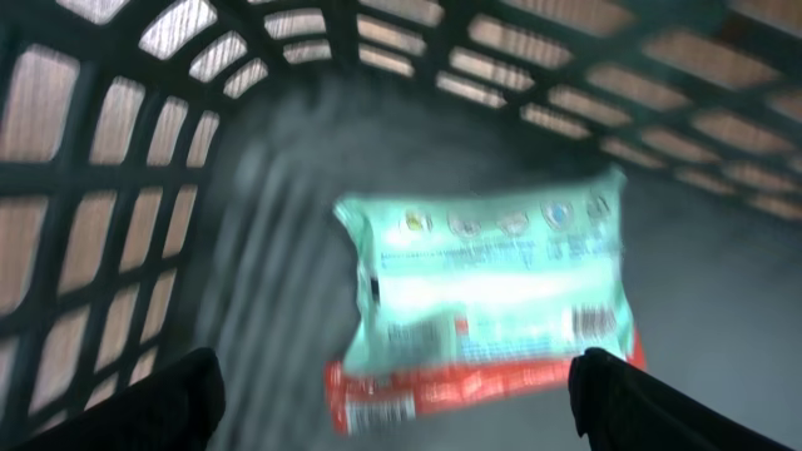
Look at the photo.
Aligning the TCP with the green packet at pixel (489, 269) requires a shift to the right.
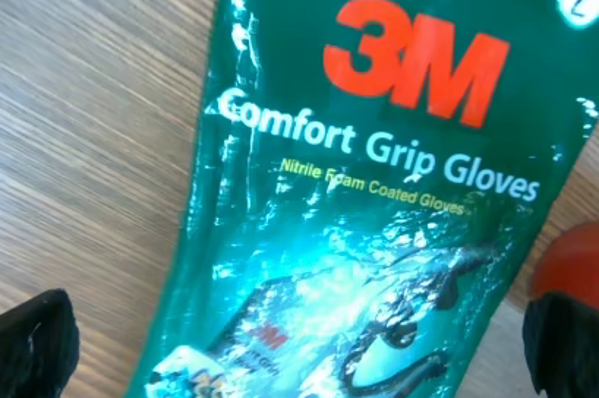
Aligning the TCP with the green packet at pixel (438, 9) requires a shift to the right.
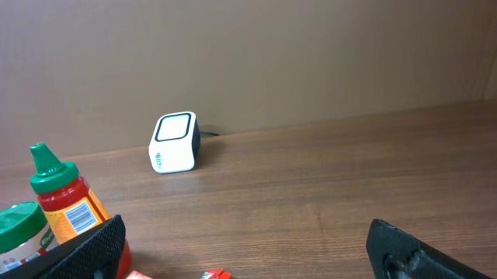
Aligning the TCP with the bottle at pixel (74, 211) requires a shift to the left.
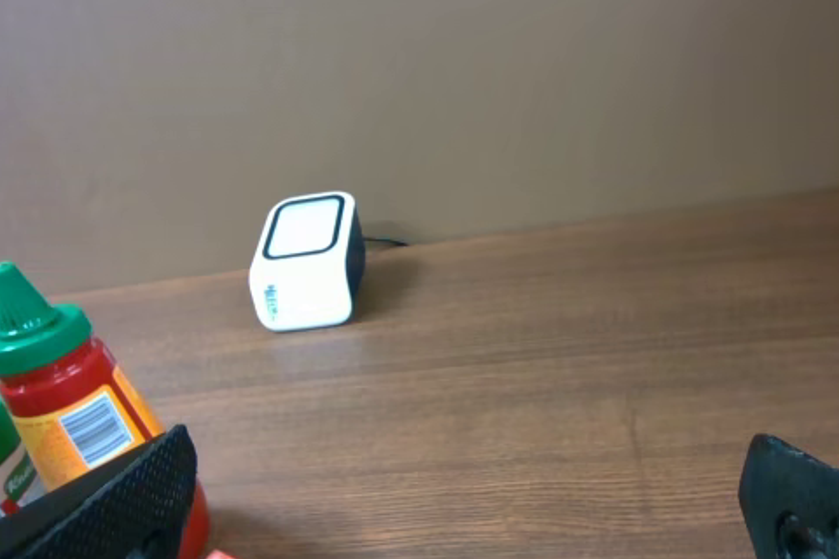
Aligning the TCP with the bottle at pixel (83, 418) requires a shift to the left.
